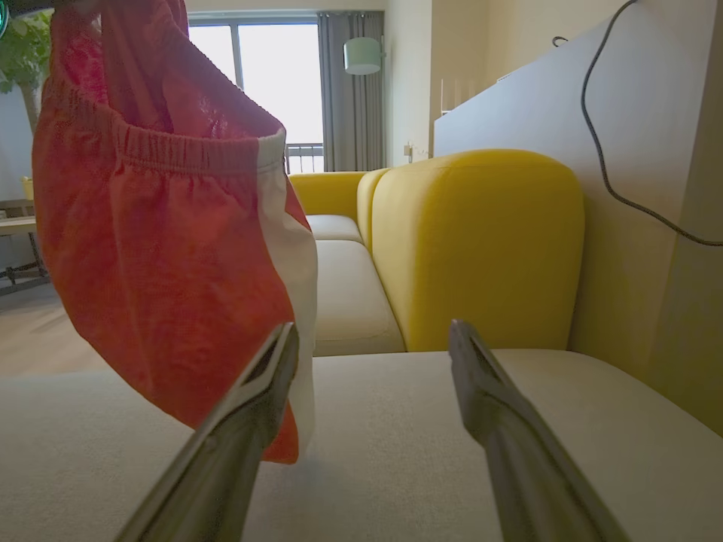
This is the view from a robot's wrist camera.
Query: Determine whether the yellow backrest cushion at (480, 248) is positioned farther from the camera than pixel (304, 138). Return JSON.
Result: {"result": false}
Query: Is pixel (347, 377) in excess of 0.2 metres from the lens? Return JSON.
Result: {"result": true}
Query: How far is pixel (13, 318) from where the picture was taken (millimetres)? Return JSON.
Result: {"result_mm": 1873}
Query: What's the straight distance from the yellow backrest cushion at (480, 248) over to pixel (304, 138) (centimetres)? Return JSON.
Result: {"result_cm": 372.6}
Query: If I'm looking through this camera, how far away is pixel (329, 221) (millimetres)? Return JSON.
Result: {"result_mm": 2472}
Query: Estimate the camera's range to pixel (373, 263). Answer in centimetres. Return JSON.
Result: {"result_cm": 142.2}
